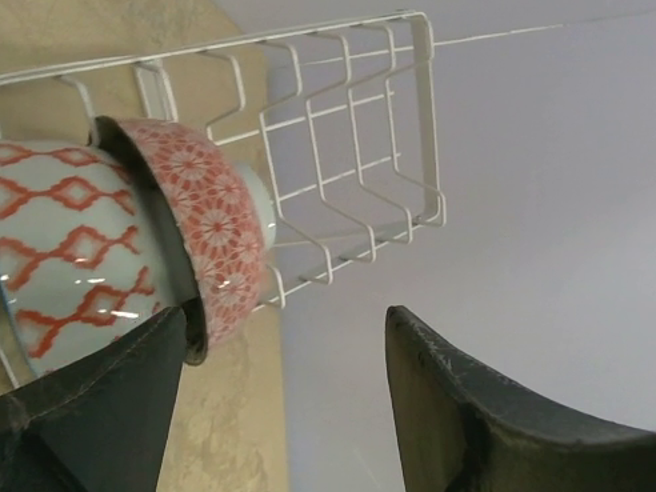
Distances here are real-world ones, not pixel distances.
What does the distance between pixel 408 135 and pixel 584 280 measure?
274 mm

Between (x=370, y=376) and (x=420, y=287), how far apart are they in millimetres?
132

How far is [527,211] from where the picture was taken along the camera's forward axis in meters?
0.632

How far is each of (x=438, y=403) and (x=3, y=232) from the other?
14.4 centimetres

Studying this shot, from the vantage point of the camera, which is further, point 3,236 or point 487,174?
point 487,174

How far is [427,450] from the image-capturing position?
100 mm

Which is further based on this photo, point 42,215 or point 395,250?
point 395,250

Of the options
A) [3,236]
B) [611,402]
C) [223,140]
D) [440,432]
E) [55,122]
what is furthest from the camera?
[611,402]

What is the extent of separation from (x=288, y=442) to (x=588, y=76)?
59.2 cm

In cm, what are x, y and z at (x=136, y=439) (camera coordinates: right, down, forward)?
(-3.9, 4.0, 10.6)

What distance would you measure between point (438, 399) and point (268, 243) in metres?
0.151

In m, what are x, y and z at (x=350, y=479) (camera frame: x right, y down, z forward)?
(0.028, 0.302, 0.680)

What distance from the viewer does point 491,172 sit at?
2.106 ft

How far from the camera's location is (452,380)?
0.091 meters

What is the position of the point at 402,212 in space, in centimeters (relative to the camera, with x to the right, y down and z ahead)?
(9.4, -4.3, 66.5)

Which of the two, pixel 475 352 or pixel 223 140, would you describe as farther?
pixel 475 352

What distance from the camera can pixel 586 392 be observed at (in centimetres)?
62.0

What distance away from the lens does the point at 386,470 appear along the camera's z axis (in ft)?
2.200

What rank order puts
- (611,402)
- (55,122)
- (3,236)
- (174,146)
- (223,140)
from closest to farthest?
(3,236), (174,146), (55,122), (223,140), (611,402)

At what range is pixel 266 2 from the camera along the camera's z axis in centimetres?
52.7

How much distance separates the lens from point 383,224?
0.670 meters

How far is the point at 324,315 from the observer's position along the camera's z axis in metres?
0.683

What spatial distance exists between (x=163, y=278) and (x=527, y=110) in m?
0.564
